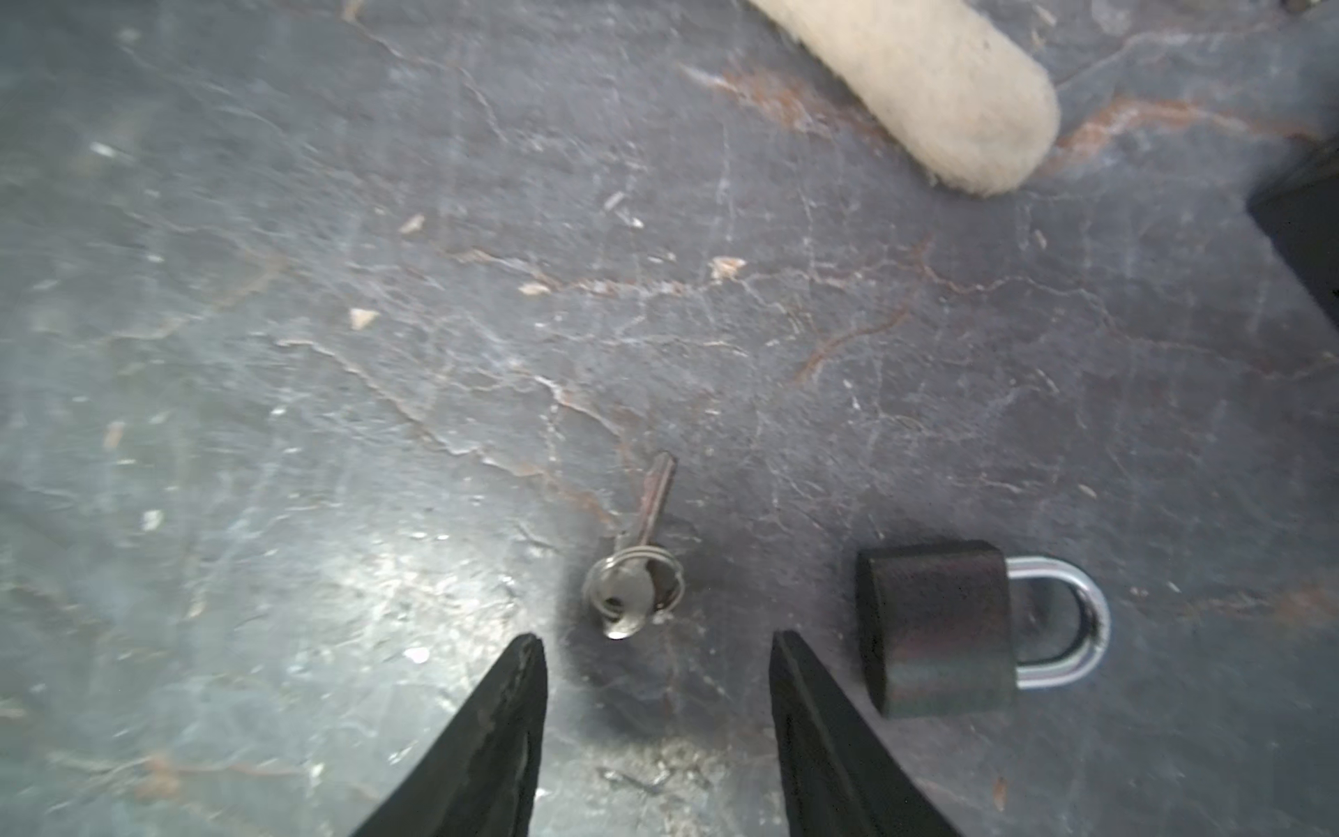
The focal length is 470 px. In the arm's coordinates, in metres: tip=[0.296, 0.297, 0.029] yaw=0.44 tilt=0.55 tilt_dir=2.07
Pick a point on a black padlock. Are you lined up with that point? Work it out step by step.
Black padlock: pixel (932, 594)
Going straight down, the gripper lands at: (655, 636)
Gap right in the image: about 0.058 m
Gap up in the image: about 0.013 m
Image right, in the arm's axes = (cos(yaw), sin(yaw)) = (cos(0.44), sin(0.44)) = (0.905, 0.426)
Image up, in the arm's axes = (-sin(yaw), cos(yaw)) = (-0.426, 0.905)
Move = gap right * image right + gap up * image up = 0.058 * (0.905, 0.426) + 0.013 * (-0.426, 0.905) = (0.047, 0.036) m
Target = tip + move = (0.296, 0.297) + (0.047, 0.036) = (0.343, 0.333) m
Length of the move = sqrt(0.047^2 + 0.036^2) = 0.059 m
Lined up (within 0.02 m)? 0.059 >= 0.02, so no
